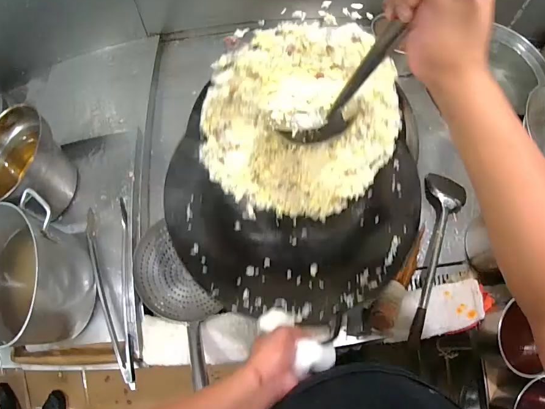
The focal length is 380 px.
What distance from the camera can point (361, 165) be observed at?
0.695 m

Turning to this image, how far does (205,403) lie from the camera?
1.372 feet

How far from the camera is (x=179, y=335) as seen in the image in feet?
2.377

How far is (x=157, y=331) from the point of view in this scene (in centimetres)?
73.4

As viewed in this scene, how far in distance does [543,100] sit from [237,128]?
27.35 inches

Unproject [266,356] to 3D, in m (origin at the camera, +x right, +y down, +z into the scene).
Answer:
(-0.013, 0.198, 0.472)

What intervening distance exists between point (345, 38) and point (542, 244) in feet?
1.458

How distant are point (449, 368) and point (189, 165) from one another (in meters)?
0.954

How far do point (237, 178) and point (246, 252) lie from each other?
5.50 inches

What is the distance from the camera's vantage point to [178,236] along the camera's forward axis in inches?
25.24

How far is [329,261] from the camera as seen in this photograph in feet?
2.257

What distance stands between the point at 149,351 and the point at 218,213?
12.70 inches

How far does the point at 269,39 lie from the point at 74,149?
643mm

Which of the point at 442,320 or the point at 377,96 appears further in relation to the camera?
the point at 442,320

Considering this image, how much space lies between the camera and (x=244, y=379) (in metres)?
0.447

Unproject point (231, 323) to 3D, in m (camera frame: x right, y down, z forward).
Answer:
(-0.088, 0.232, 0.725)

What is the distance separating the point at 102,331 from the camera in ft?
2.459

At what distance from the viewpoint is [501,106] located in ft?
0.831

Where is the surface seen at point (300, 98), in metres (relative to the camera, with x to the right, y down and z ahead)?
(0.042, -0.180, 0.624)
